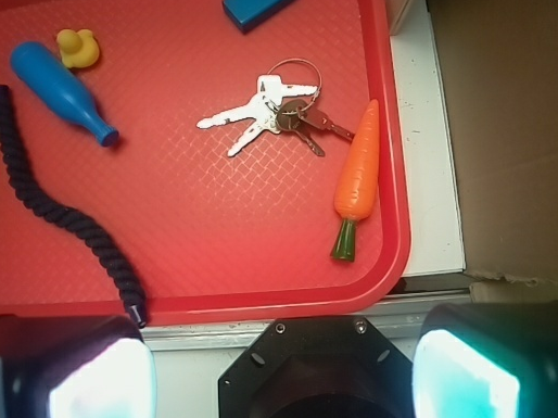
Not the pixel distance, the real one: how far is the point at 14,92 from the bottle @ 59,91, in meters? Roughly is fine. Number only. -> 0.07
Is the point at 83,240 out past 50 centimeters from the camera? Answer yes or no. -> no
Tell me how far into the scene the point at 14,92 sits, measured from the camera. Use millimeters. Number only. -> 299
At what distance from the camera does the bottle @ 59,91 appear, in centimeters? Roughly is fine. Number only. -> 27
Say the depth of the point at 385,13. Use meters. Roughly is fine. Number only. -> 0.29
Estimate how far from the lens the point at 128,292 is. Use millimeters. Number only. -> 269
